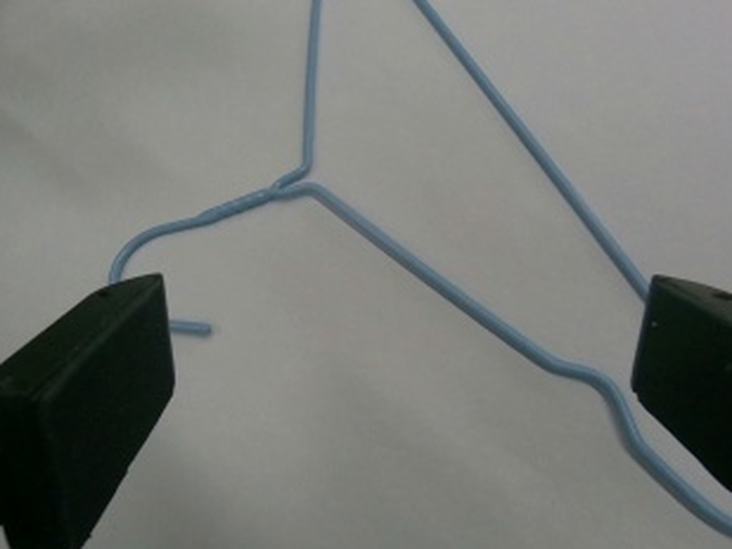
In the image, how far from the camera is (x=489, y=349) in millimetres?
200

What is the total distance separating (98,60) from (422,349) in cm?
24.4

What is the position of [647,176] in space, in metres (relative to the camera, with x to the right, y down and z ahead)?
(0.124, -0.043, 0.229)

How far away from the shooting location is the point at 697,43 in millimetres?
262

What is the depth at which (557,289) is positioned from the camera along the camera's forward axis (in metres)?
0.209

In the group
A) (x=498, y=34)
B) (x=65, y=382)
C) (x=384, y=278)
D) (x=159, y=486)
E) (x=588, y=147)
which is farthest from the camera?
(x=498, y=34)

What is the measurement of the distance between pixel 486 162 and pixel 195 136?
144 millimetres

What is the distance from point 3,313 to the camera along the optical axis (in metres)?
0.219

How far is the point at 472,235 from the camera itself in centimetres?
22.2

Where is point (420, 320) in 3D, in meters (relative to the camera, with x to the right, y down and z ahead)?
(0.022, 0.018, 0.207)

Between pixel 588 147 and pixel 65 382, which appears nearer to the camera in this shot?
pixel 65 382

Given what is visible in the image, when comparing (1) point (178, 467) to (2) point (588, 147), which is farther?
(2) point (588, 147)

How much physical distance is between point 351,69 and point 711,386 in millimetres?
234

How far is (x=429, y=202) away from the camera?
0.230 metres

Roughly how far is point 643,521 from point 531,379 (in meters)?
0.057

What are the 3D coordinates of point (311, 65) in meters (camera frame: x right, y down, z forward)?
(-0.029, -0.111, 0.272)

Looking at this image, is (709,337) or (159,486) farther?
(159,486)

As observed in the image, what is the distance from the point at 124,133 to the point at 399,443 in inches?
8.06

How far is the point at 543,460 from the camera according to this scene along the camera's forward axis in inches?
7.15

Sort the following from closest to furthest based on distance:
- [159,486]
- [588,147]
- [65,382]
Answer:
[65,382], [159,486], [588,147]

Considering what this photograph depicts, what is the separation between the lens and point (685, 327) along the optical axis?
0.084 meters

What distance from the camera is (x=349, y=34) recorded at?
28.1 cm

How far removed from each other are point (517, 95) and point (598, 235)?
0.083m
